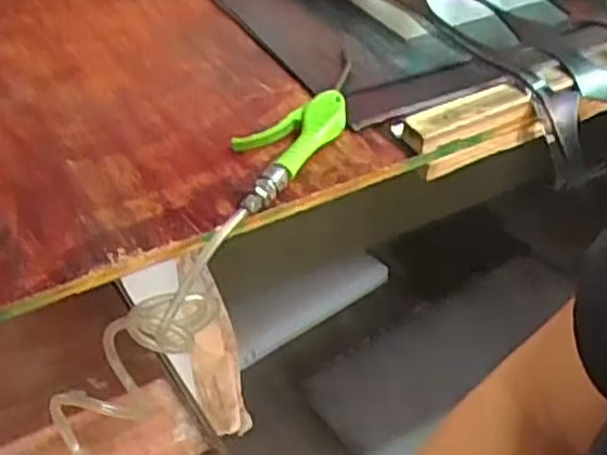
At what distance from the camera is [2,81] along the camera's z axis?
2.580 feet

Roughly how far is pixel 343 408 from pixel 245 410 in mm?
201

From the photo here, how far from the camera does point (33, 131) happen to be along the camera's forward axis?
0.71m

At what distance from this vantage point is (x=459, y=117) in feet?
2.31

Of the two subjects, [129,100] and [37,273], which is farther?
[129,100]

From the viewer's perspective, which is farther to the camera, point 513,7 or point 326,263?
point 326,263

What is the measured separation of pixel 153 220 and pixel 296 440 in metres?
0.95

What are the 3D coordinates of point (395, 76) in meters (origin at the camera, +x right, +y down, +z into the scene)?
(0.095, -0.157, 0.776)

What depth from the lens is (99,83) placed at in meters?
0.78

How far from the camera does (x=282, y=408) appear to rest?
1.50 meters

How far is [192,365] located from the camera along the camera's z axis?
1421 millimetres

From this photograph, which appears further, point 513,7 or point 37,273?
point 513,7

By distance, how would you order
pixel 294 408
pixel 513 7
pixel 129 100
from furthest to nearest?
pixel 294 408
pixel 513 7
pixel 129 100

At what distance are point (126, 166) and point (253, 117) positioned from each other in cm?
13.8

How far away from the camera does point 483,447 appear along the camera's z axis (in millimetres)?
321

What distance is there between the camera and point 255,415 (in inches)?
57.90

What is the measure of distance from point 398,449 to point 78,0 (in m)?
1.00

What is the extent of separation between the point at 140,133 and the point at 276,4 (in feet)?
1.02

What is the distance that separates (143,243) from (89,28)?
38.2 centimetres

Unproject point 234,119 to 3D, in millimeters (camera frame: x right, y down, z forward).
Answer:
(-67, -105, 731)

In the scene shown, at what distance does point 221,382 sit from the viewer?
4.755 feet

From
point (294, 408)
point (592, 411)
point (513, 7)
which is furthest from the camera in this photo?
point (294, 408)

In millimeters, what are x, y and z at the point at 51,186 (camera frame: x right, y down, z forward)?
(-221, -35, 657)
